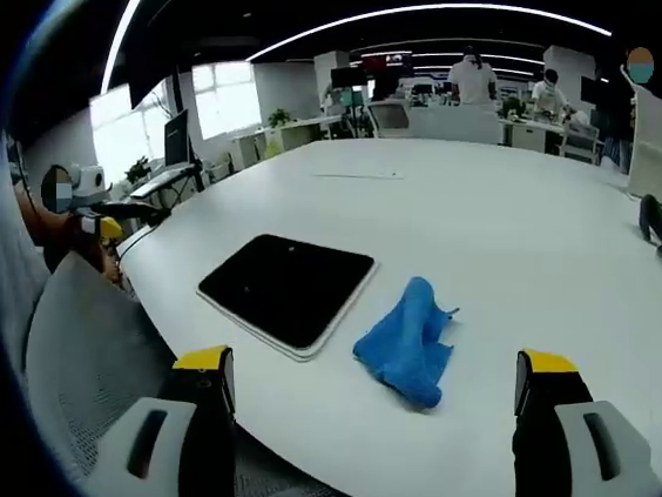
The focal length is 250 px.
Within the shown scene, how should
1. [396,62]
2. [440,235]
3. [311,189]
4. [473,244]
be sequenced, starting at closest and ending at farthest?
[473,244] < [440,235] < [311,189] < [396,62]

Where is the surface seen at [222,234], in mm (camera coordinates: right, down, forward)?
(-231, -28, 486)

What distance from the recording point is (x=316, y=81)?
5.319 meters

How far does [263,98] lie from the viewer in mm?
4537

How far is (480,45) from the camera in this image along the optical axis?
120.59 inches

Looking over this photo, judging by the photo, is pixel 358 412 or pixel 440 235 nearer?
pixel 358 412

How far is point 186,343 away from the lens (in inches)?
9.84

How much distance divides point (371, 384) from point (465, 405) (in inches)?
3.15

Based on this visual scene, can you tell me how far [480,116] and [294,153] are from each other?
0.958m

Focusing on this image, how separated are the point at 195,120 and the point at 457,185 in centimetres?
488.2

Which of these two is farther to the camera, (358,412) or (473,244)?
(473,244)

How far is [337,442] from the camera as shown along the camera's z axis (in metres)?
0.144

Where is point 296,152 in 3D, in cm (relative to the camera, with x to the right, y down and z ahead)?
(-18.3, -47.8, 116.5)

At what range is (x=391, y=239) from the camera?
0.360 m

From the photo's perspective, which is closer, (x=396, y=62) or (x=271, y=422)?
(x=271, y=422)

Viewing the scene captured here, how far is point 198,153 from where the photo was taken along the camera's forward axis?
3971 millimetres

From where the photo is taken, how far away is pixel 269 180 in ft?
2.549

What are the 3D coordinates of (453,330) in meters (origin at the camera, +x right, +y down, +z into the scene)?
(0.115, 0.080, 0.206)

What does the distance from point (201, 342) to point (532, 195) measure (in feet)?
2.186

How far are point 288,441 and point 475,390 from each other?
0.156m

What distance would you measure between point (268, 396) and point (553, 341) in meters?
0.275

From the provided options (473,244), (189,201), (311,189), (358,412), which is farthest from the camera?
(189,201)

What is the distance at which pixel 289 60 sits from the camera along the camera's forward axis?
15.077 ft
